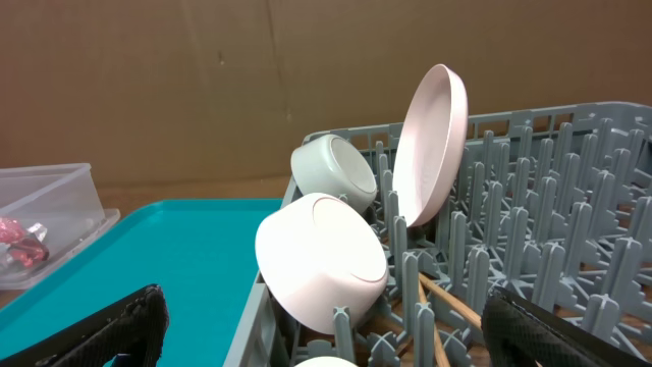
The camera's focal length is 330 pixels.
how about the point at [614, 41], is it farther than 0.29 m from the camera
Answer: yes
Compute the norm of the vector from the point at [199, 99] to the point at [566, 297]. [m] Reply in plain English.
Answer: From the point at [199, 99] to the point at [566, 297] it is 0.611 m.
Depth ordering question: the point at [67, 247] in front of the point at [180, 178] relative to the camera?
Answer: yes
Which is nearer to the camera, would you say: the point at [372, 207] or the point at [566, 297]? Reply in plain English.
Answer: Comparing how far the point at [372, 207] and the point at [566, 297] are from the camera, the nearer is the point at [566, 297].
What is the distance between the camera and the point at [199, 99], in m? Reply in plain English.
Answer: In this image, the depth of the point at [199, 99] is roughly 0.618 m.
